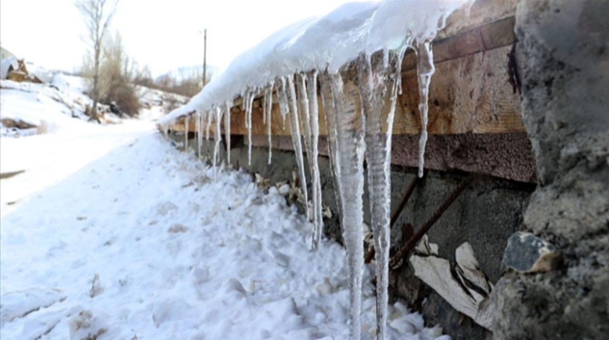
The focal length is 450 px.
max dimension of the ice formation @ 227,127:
0.4 meters
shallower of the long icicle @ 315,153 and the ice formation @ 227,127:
the long icicle
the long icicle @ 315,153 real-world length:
0.6 meters
